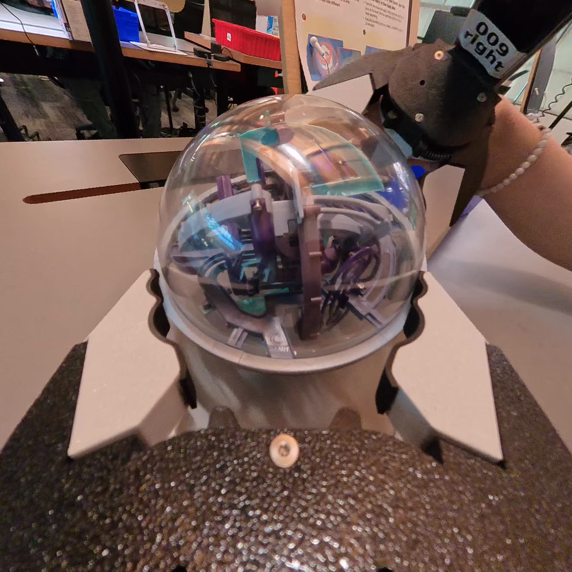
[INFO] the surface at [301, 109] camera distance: 11.0 centimeters
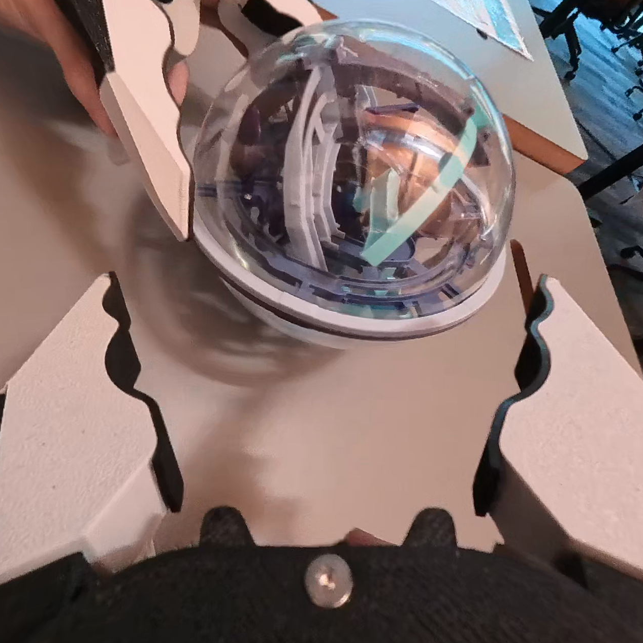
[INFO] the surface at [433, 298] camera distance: 16.5 centimeters
